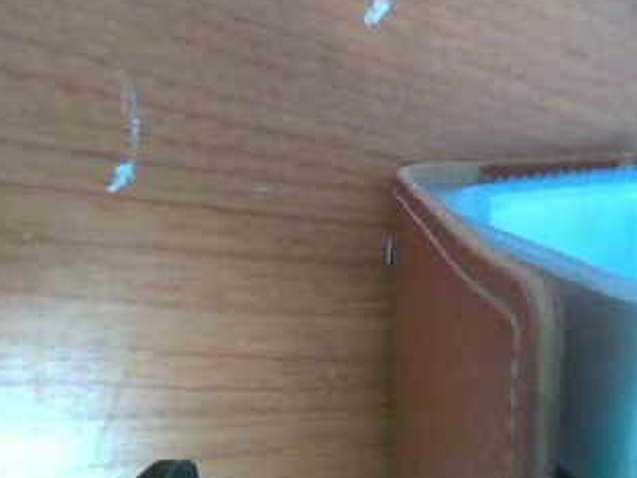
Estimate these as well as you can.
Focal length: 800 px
Measured from the camera, the spot at <332, 29> sits behind the spot at <460, 275> by 0.036 m.
As far as I can tell, the spot at <60, 401> is 0.130 m from the camera.
Looking through the camera, the spot at <78, 261> is about 0.127 m away.
Given the spot at <253, 102> and the spot at <542, 328>, the farther one from the lens is the spot at <253, 102>.
The range from the camera to the spot at <517, 141> is 0.164 m.
